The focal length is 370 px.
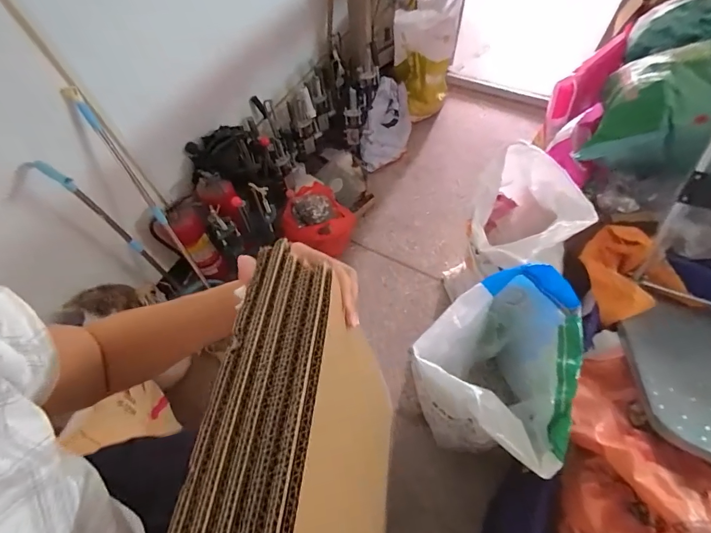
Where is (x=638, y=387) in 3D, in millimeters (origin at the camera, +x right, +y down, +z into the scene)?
(675, 289, 896)

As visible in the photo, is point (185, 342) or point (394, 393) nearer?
point (185, 342)

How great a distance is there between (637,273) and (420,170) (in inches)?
45.84

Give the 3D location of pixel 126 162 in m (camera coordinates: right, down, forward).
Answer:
(-0.720, -0.327, 1.172)

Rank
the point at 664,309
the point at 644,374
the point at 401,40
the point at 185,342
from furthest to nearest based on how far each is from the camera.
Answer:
the point at 401,40 > the point at 664,309 > the point at 644,374 > the point at 185,342

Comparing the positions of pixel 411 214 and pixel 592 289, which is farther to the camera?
pixel 411 214

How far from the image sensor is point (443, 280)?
1625 millimetres

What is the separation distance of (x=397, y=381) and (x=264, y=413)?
1.327m

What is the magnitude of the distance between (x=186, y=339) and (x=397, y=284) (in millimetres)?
1340

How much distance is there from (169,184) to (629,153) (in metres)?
1.579

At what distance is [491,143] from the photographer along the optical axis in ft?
6.973

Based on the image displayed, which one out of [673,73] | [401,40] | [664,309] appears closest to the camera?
[673,73]

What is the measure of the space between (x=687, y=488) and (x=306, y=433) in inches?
32.73

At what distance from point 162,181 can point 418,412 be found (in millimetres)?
1290

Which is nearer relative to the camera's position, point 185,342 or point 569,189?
point 185,342

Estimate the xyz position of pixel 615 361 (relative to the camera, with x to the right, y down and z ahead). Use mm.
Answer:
(652, 237, 941)

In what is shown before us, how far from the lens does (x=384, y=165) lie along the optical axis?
2.020m

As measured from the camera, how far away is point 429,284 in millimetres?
1631

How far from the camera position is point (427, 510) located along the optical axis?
4.224 ft

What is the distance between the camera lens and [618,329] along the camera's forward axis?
103.9 cm

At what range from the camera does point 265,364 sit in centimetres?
25.3

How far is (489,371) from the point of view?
1336mm

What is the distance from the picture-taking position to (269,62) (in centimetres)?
175.3
